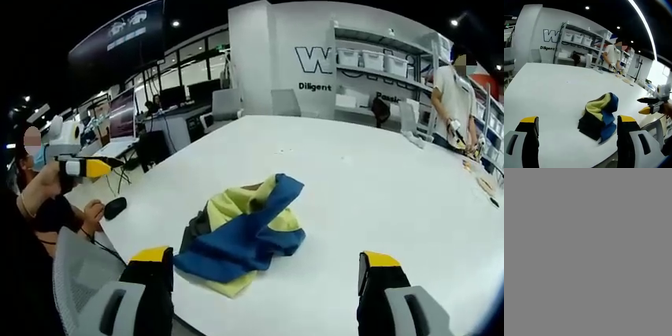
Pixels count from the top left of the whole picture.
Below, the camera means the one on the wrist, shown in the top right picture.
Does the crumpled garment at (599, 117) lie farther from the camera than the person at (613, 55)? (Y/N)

N

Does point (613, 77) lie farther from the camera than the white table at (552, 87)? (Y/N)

Y

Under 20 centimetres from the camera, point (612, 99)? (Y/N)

N

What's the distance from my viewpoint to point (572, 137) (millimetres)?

222 millimetres

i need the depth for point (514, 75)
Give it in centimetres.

152.4 centimetres

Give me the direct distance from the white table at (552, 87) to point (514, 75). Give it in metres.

2.402 metres

